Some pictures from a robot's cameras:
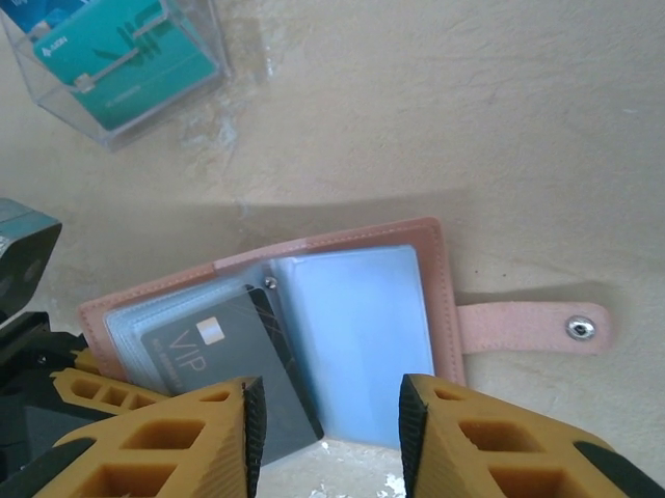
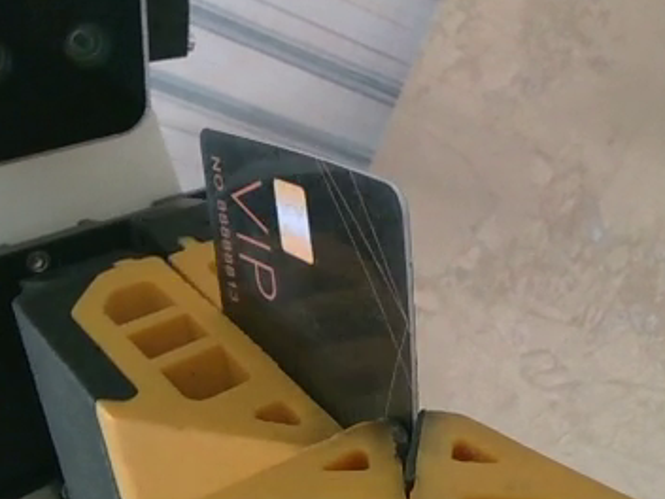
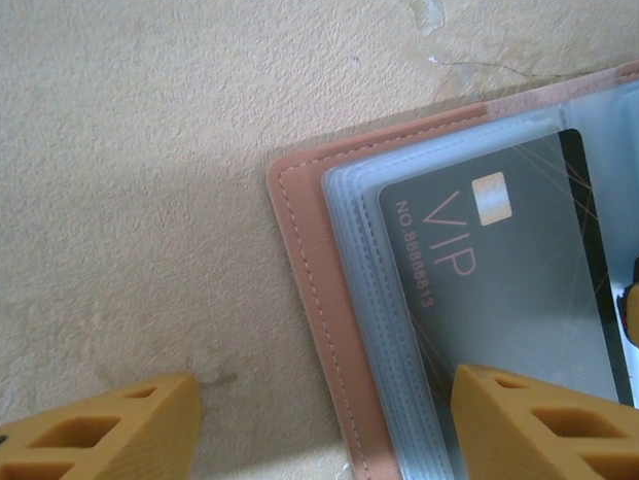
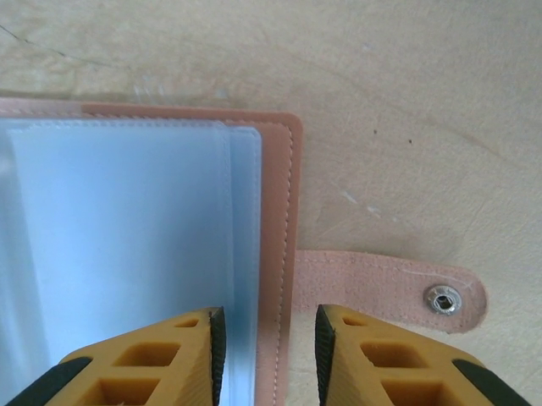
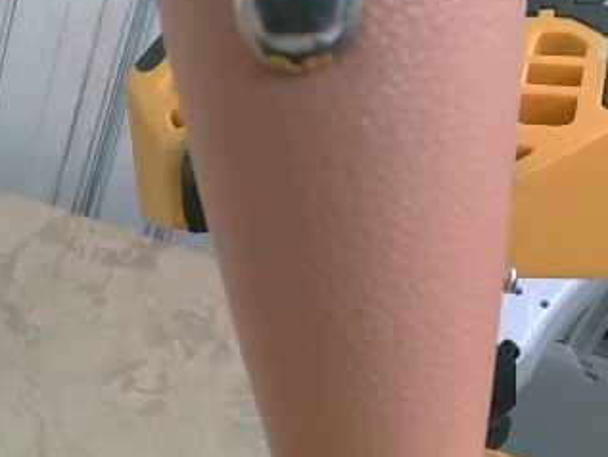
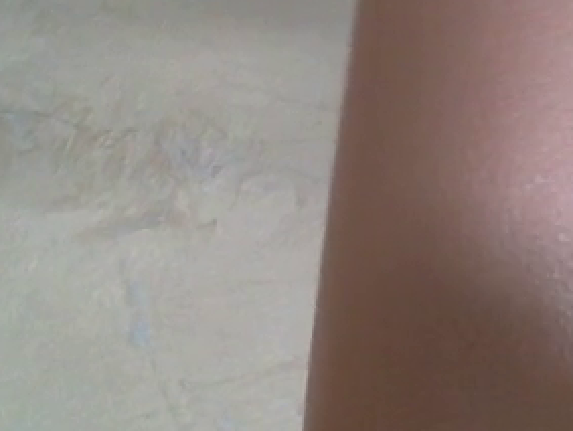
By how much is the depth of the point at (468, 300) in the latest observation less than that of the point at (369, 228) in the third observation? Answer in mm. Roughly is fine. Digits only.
22
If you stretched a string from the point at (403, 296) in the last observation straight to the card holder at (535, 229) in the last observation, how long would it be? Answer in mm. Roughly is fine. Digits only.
13
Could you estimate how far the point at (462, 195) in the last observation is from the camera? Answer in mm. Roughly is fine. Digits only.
67
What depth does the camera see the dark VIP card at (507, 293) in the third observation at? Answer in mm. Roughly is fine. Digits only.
96
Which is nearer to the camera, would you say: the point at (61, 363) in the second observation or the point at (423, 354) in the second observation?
point at (61, 363) in the second observation
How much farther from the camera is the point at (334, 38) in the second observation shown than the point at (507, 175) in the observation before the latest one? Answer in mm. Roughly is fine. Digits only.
660
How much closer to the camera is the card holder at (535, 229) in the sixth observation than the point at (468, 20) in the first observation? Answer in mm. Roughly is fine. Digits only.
118
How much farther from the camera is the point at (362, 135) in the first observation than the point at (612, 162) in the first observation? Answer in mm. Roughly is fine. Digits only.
40
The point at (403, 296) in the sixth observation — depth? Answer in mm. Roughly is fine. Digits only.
70
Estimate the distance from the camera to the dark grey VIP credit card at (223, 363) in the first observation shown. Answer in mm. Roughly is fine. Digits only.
172
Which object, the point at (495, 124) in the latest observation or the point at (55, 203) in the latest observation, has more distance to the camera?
point at (55, 203) in the latest observation
